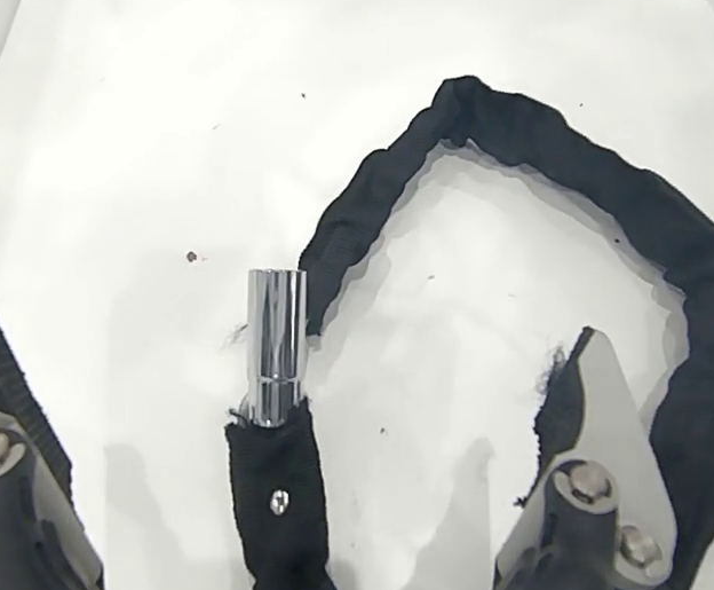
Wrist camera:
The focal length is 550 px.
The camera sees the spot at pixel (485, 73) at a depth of 28.4 cm.
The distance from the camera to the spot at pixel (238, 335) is 20.8 cm.
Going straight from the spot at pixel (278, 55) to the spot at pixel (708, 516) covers 27.0 cm.
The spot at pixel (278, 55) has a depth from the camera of 29.1 cm.
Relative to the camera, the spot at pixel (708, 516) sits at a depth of 16.1 cm.
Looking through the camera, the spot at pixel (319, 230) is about 21.4 cm away.
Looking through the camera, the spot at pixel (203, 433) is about 18.9 cm away.
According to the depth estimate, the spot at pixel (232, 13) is 31.0 cm from the camera.
